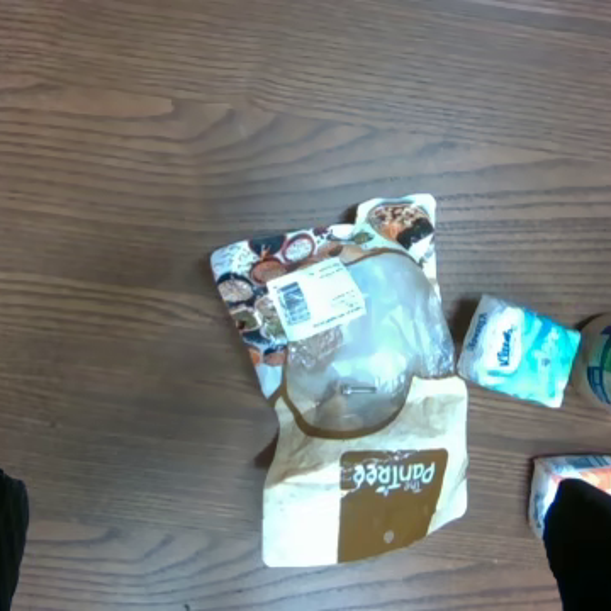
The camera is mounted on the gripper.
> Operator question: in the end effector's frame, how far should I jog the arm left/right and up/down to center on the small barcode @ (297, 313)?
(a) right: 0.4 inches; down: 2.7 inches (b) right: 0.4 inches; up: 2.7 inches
(a) right: 0.4 inches; down: 2.7 inches
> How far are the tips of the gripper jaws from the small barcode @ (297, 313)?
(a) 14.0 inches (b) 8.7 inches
(b) 8.7 inches
